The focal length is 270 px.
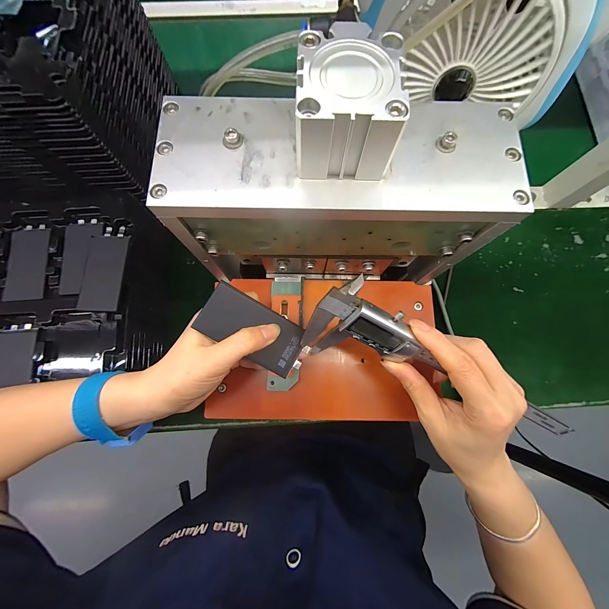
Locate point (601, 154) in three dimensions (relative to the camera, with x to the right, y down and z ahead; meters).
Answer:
(0.386, -0.195, 0.348)

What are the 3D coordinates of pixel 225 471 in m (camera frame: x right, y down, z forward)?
(-0.132, 0.279, 0.448)

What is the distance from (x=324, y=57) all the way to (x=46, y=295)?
14.08 inches

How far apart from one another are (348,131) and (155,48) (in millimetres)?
493

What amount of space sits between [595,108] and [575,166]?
20.2 centimetres

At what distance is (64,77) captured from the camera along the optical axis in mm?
251

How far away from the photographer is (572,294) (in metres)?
0.395

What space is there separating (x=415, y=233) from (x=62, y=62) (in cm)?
36.0

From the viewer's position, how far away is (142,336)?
0.327 m

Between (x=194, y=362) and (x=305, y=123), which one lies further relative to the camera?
(x=194, y=362)

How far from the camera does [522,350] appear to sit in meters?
0.381

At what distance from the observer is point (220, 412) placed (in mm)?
260

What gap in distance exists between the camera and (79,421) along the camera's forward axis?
20.1 centimetres

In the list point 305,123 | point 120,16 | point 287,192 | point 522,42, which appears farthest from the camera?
point 120,16

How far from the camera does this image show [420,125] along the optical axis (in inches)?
6.67

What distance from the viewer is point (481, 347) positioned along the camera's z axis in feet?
0.623

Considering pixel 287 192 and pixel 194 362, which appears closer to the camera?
pixel 287 192

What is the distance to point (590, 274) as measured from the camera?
0.402 metres

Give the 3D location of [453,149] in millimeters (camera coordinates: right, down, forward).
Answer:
(91, -95, 165)

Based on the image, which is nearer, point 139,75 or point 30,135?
point 30,135

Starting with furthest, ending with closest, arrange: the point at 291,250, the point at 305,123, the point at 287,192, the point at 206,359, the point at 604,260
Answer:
the point at 604,260
the point at 291,250
the point at 206,359
the point at 287,192
the point at 305,123

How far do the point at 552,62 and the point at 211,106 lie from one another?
1.168 ft

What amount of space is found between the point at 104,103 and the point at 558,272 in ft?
2.094
